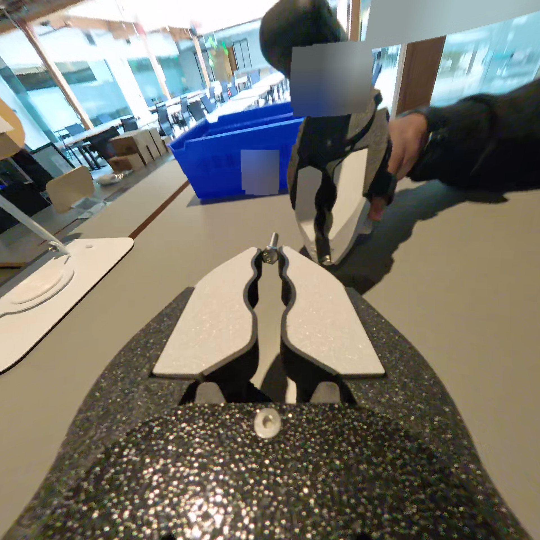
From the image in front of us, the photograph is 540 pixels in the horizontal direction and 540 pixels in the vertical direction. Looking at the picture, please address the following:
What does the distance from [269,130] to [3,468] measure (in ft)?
1.424

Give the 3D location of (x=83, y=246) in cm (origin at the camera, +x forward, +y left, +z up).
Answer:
(37.9, 31.2, 3.9)

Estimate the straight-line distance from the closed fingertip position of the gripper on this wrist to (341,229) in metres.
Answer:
0.071

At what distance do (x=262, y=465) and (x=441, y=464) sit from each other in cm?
3.6

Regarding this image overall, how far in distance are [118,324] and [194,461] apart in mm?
245

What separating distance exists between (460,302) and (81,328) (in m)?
0.371

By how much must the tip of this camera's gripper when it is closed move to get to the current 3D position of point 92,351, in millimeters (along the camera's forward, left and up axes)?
(77, 173, -89)

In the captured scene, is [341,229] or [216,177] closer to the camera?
[341,229]

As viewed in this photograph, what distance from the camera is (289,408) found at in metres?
0.053

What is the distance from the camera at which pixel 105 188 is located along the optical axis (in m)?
2.028

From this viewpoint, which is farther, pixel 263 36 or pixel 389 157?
pixel 389 157

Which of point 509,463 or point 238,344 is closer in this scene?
point 238,344

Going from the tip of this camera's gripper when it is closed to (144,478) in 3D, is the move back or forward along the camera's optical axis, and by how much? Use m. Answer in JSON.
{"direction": "back", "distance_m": 0.102}

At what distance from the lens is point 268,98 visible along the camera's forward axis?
14.791 ft

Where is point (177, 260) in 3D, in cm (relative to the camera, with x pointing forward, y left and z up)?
(30.8, 12.5, 1.4)

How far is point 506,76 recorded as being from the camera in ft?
8.669

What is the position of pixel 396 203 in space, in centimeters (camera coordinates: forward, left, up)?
(31.3, -17.4, 9.2)

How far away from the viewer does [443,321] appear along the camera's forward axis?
17.9 cm

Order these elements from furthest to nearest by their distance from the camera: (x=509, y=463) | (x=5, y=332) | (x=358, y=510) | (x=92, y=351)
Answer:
(x=5, y=332) → (x=92, y=351) → (x=509, y=463) → (x=358, y=510)

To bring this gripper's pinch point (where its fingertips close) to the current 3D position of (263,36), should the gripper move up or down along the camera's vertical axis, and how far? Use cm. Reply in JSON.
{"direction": "up", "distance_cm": 14.2}

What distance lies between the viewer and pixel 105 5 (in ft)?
15.506

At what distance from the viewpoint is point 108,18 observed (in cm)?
498.6

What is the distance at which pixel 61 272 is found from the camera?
0.319 metres

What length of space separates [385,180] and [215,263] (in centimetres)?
20.4

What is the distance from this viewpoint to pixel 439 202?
296 millimetres

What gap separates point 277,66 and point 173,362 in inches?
7.86

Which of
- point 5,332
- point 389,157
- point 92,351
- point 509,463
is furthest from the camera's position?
point 5,332
